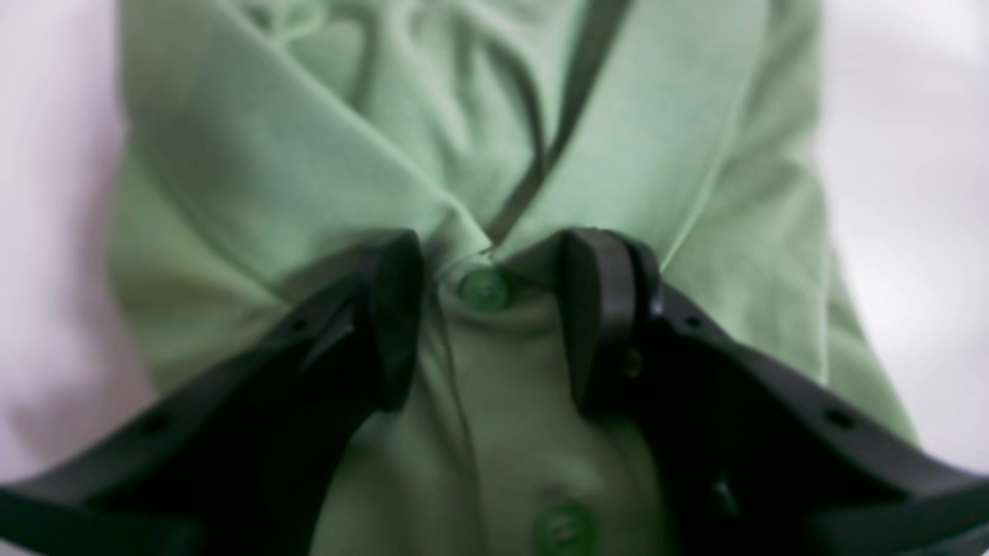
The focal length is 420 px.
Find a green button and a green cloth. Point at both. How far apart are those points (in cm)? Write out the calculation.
Green button: pixel (485, 284), depth ≈ 11.1 cm
Green cloth: pixel (482, 122), depth ≈ 11.6 cm
Difference across the image ≈ 4.5 cm
Depth difference = 11.6 - 11.1 = 0.5 cm
Total distance = sqrt(difference across the image^2 + depth difference^2) = sqrt(4.5^2 + 0.5^2) = 4.5 cm
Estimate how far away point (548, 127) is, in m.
0.12
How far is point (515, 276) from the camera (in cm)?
11.3
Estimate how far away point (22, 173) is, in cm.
13.3
